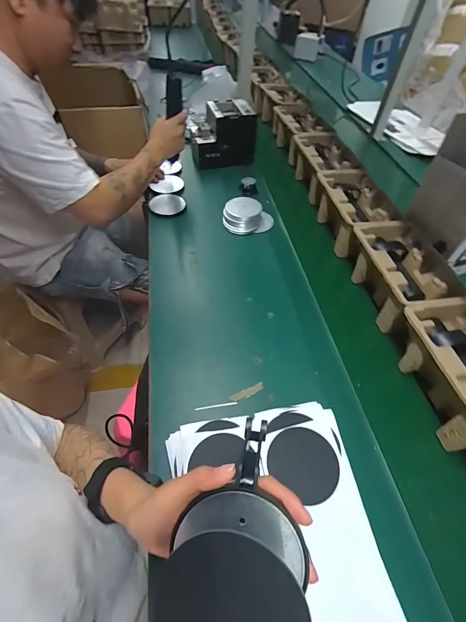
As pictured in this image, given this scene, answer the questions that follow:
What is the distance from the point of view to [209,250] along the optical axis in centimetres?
75.6

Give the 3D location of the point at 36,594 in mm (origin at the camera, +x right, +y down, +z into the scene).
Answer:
(-144, 208, 228)

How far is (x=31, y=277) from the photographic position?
895 mm

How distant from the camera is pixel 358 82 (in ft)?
5.486

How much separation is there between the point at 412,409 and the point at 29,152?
0.865 meters

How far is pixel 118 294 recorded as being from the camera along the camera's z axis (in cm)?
95.3

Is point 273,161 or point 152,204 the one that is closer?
point 152,204

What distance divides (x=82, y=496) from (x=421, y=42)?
2.969m

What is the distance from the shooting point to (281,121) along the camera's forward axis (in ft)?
3.648

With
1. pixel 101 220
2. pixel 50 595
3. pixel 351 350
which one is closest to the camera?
pixel 50 595

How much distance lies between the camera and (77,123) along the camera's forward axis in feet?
3.421

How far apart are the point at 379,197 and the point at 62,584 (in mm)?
882

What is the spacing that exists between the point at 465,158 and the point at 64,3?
87.5 cm

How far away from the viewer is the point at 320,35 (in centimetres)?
185.6

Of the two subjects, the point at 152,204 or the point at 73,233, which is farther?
the point at 73,233

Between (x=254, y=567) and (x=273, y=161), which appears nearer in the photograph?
(x=254, y=567)

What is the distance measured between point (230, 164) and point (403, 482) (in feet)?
3.086

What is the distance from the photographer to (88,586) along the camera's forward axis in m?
0.297

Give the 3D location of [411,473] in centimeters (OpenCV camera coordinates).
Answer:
(26.9, 24.5, 46.8)

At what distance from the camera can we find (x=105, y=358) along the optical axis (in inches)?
54.10

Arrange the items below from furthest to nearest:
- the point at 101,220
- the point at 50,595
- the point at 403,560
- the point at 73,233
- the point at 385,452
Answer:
the point at 73,233 → the point at 101,220 → the point at 385,452 → the point at 403,560 → the point at 50,595

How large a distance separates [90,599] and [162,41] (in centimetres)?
238.7

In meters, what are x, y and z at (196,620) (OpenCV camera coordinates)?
(-0.023, 0.196, 0.197)
